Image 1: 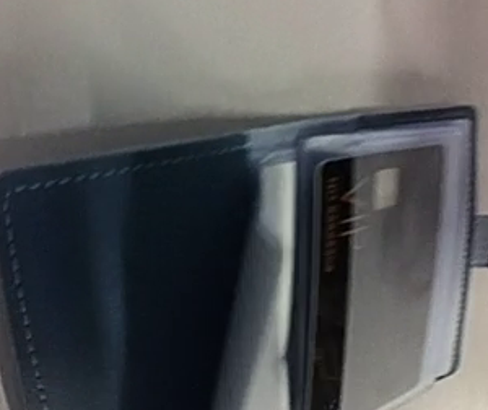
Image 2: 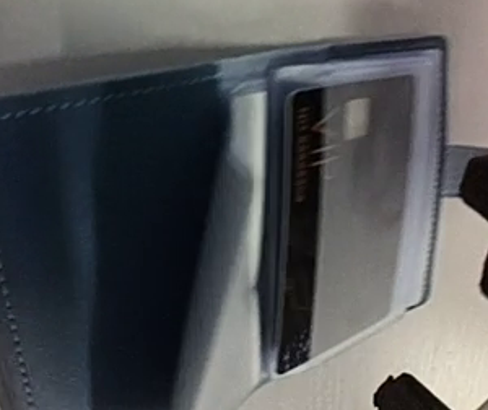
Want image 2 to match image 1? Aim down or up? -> up
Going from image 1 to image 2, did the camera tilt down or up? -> down
